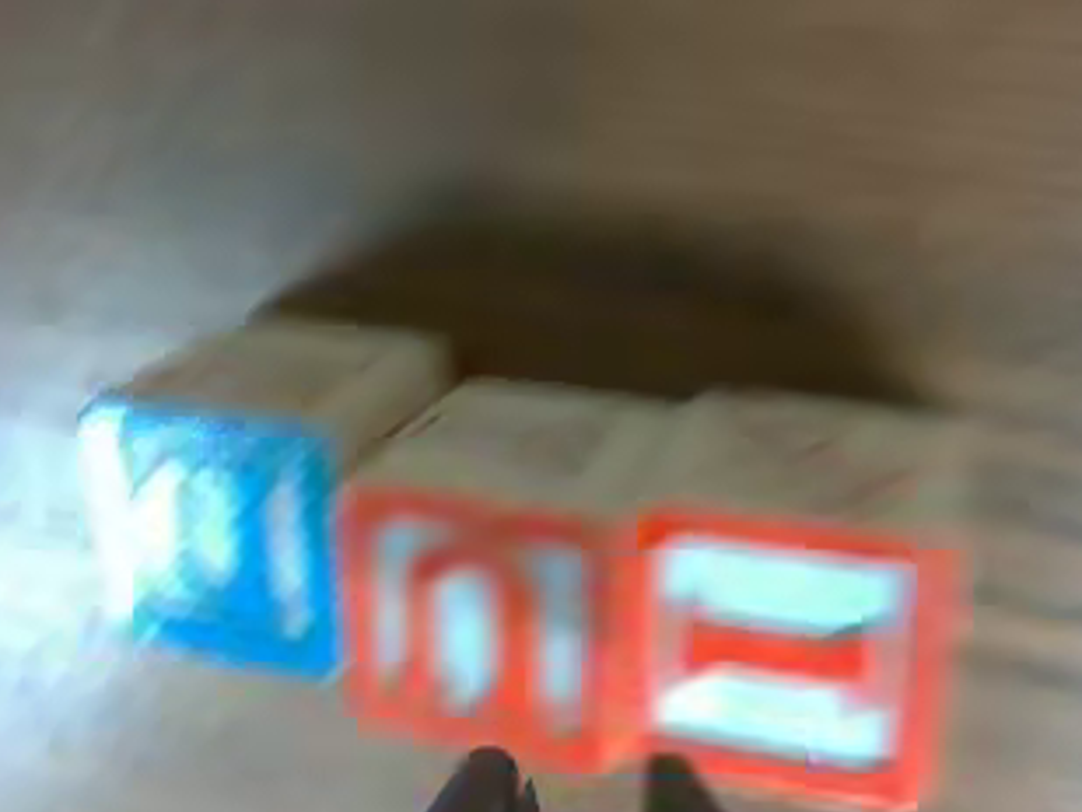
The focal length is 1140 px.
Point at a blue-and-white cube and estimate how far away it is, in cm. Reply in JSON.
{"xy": [225, 442], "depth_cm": 11.7}
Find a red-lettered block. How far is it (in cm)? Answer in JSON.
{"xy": [491, 502], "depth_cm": 11.0}
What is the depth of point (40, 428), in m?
0.166
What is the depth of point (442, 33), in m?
0.127
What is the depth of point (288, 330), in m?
0.143
